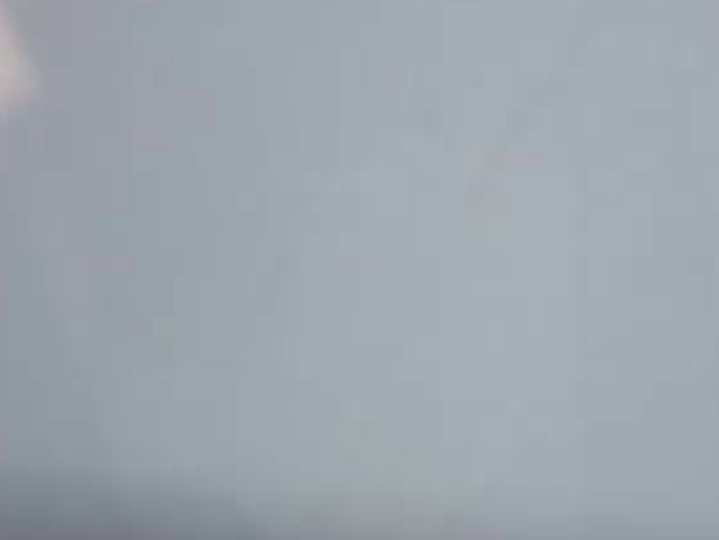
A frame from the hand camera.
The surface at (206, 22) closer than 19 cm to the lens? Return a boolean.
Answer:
True
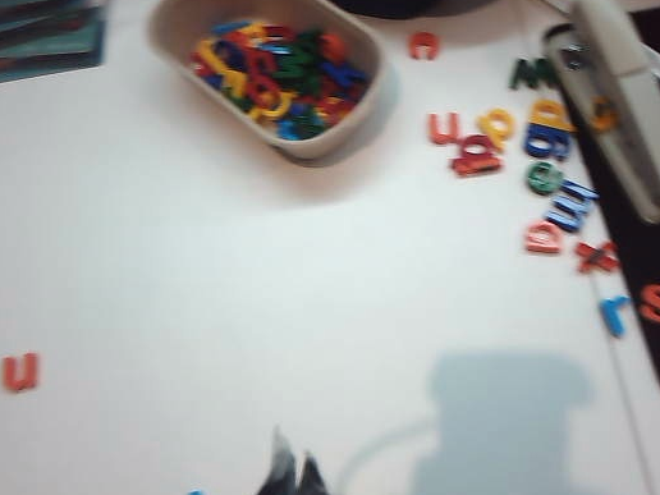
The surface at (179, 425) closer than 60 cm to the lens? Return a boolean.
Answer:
True
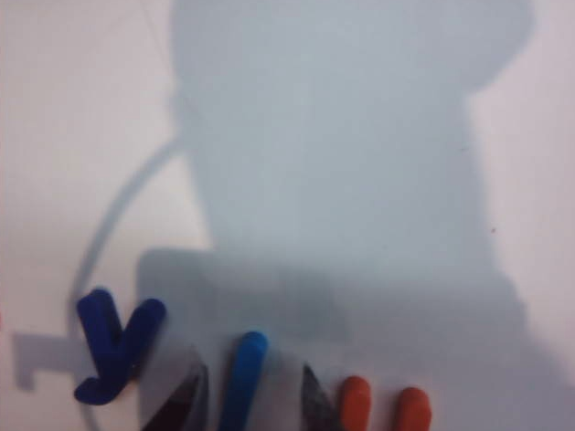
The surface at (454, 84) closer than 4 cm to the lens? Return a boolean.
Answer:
False
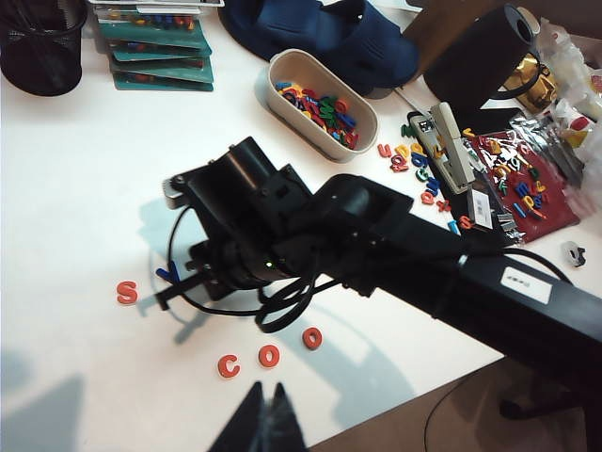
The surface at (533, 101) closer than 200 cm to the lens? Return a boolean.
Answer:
True
